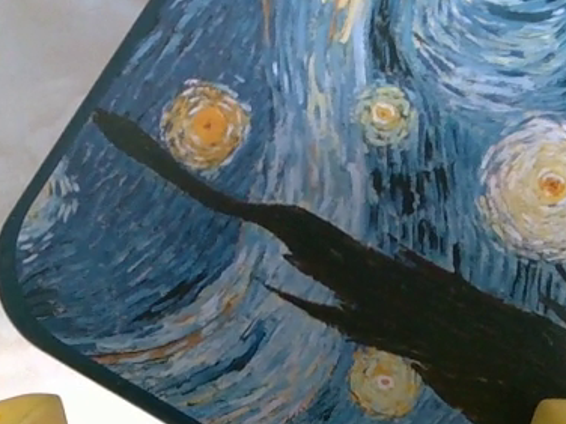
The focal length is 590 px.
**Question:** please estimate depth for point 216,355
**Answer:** 9.0 centimeters.

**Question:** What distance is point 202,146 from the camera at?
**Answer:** 9.0 centimeters.

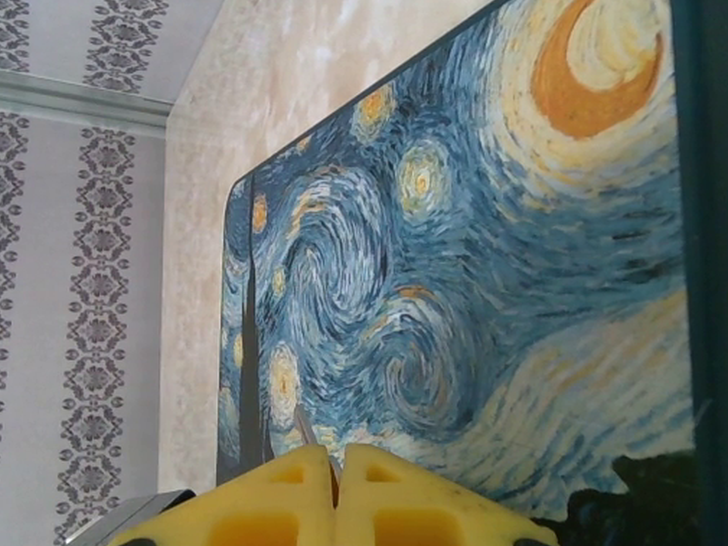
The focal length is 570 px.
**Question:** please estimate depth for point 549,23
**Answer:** 8.1 centimeters.

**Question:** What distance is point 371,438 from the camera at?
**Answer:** 11.6 centimeters.

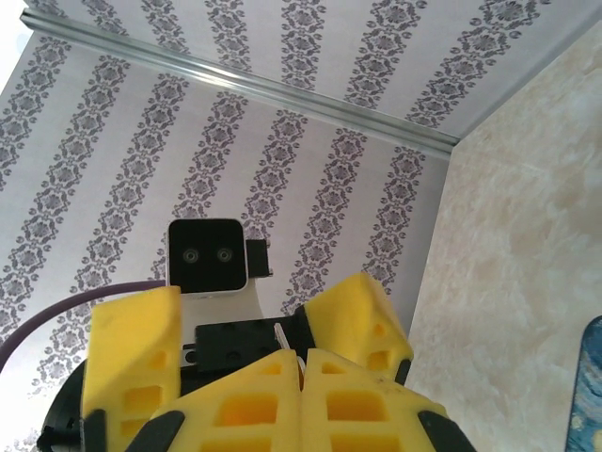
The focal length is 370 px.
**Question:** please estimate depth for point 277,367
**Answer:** 8.1 centimeters.

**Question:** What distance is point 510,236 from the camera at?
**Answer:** 44.1 centimeters.

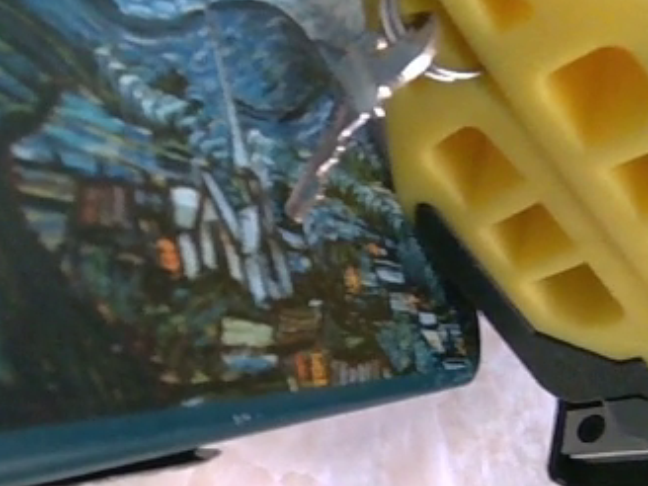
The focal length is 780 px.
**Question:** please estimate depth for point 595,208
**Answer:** 10.0 centimeters.

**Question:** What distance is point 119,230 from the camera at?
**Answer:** 5.9 centimeters.

